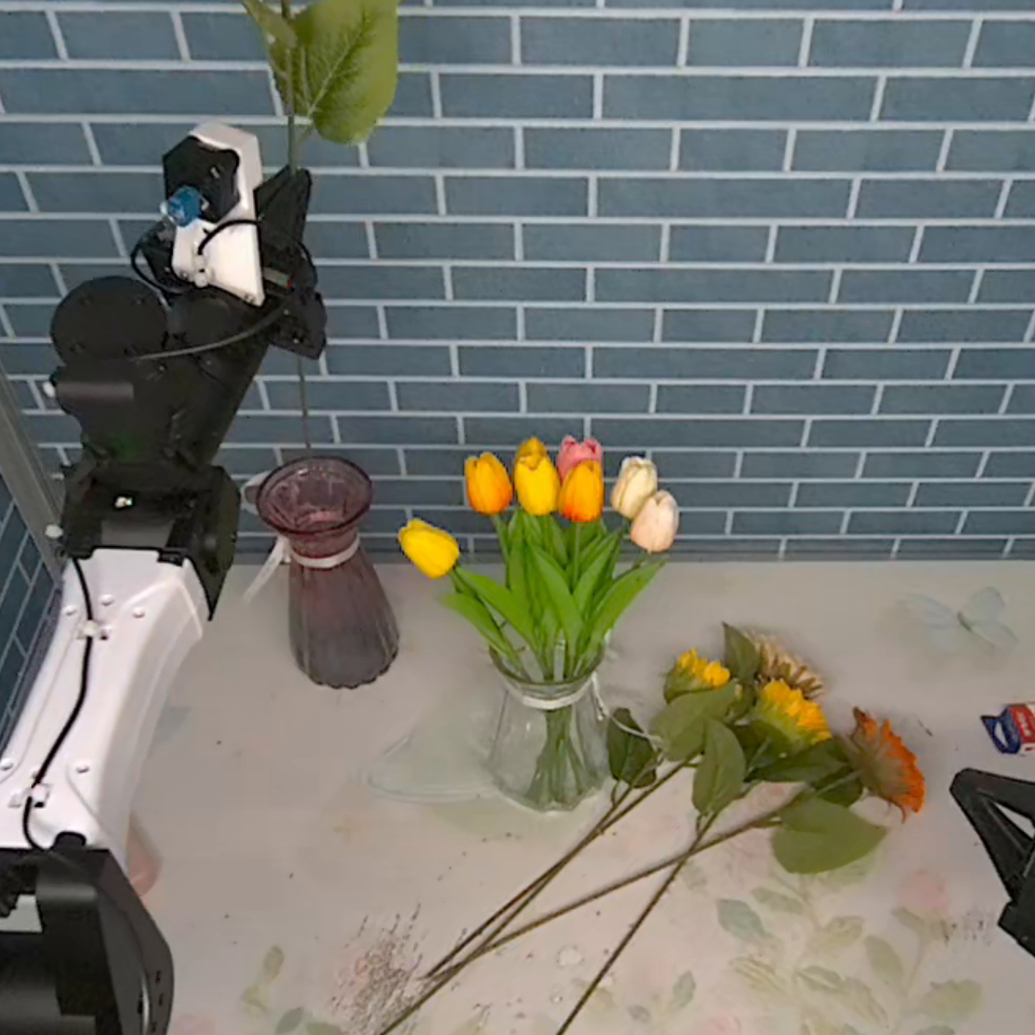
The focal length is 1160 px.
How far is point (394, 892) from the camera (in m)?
0.99
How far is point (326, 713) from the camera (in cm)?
111.5
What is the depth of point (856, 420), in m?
1.13
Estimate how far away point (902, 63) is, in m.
0.88
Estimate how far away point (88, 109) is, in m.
0.90
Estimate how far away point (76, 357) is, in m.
0.57
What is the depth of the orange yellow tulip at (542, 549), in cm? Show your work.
Edge pixels: (533, 437), (551, 661)
Real span ≈ 18.2 cm
Span in pixels = √((551 − 533)² + (661 − 437)²) = 225 px
Distance = focal length × real span / span in pixels = 1160 × 18.2 / 225 = 93.8 cm
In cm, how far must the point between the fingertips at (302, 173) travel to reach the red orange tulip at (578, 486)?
27.5
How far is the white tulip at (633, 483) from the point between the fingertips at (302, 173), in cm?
31.0
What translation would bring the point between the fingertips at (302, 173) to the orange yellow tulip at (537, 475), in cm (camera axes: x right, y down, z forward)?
14.0, 16.3, 14.4
